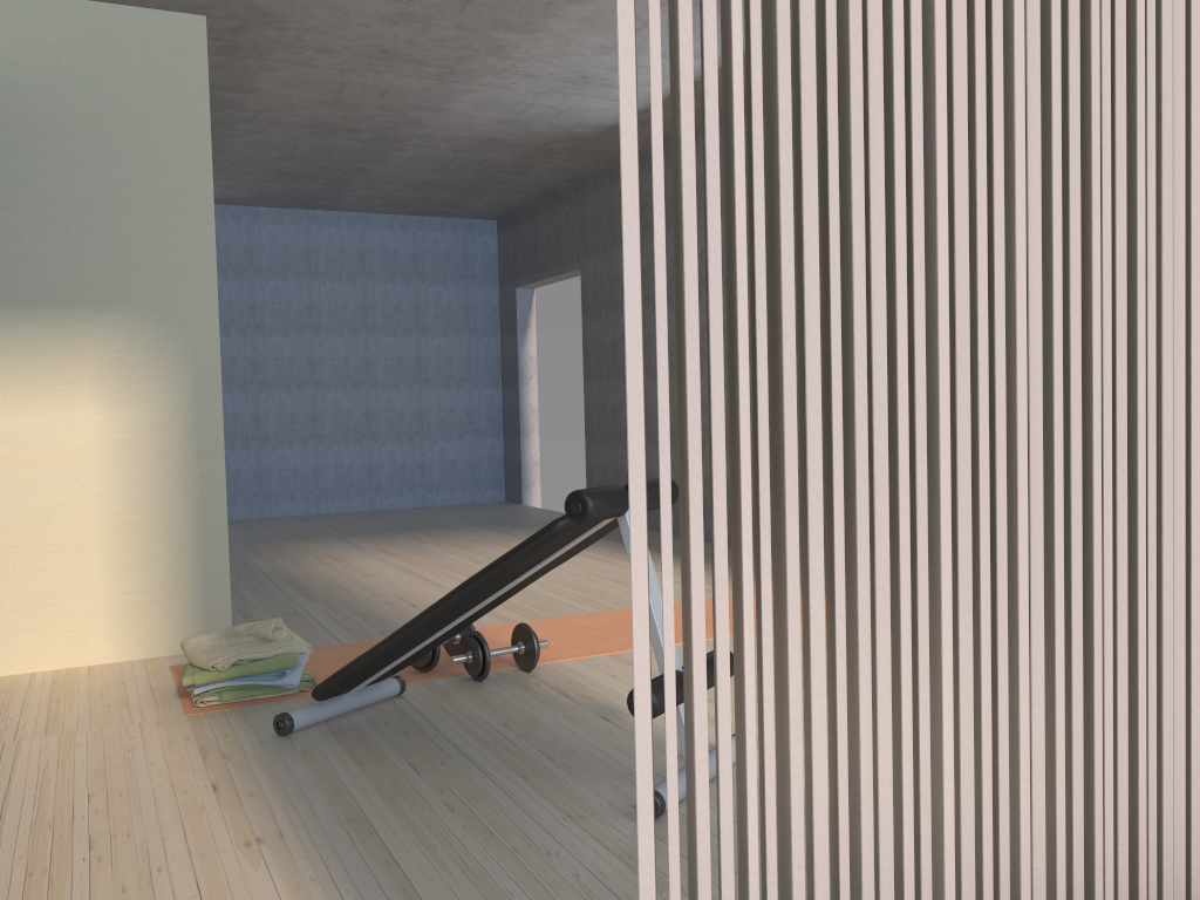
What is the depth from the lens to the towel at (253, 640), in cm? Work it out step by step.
Edge pixels: (187, 660), (301, 637)
True size parallel to the image plane ≈ 40.1 cm
Apparent size = sqrt((301 - 187)^2 + (660 - 637)^2) = 116 px
Focal length ≈ 1040 px
Distance = focal length * true size / apparent size = 1040 * 40.1 / 116 = 359.5 cm
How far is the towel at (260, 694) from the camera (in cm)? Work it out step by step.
Edge pixels: (193, 700), (311, 683)
True size parallel to the image plane ≈ 41.3 cm
Apparent size = sqrt((311 - 193)^2 + (700 - 683)^2) = 119 px
Distance = focal length * true size / apparent size = 1040 * 41.3 / 119 = 360.9 cm
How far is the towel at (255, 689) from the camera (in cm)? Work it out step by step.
Edge pixels: (193, 701), (314, 678)
True size parallel to the image plane ≈ 42.7 cm
Apparent size = sqrt((314 - 193)^2 + (701 - 678)^2) = 123 px
Distance = focal length * true size / apparent size = 1040 * 42.7 / 123 = 361.0 cm
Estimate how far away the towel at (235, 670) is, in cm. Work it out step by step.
Edge pixels: (181, 676), (298, 655)
True size parallel to the image plane ≈ 40.5 cm
Apparent size = sqrt((298 - 181)^2 + (676 - 655)^2) = 119 px
Distance = focal length * true size / apparent size = 1040 * 40.5 / 119 = 353.9 cm
